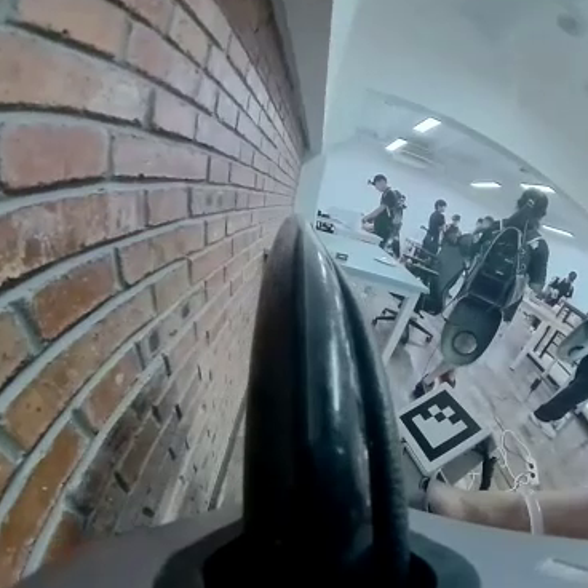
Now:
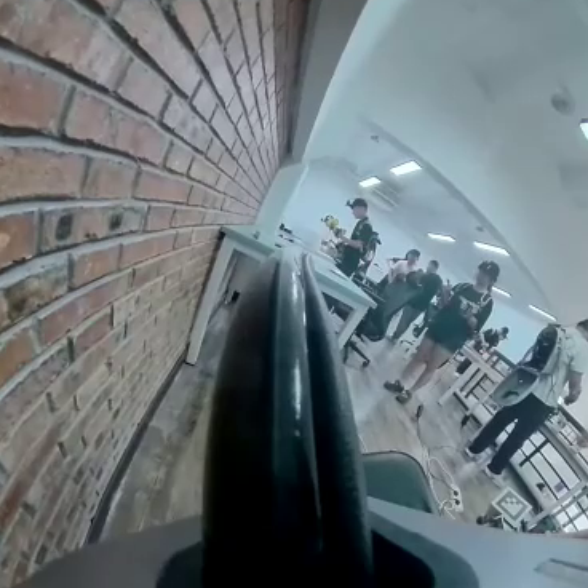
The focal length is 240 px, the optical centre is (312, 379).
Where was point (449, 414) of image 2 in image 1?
[523, 378]
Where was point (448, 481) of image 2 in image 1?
[523, 454]
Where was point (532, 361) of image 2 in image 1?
out of view
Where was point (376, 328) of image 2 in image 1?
[434, 301]
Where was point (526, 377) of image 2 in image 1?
out of view
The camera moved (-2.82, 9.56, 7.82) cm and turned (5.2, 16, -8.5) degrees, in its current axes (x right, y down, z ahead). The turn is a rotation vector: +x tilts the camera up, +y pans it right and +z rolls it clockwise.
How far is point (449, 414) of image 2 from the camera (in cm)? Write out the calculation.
Match in image 1: (523, 378)
Lens distortion: too large to triangulate
Estimated depth ≈ 282.1 cm
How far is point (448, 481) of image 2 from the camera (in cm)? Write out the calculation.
Match in image 1: (523, 454)
Lens distortion: too large to triangulate
Estimated depth ≈ 162.1 cm
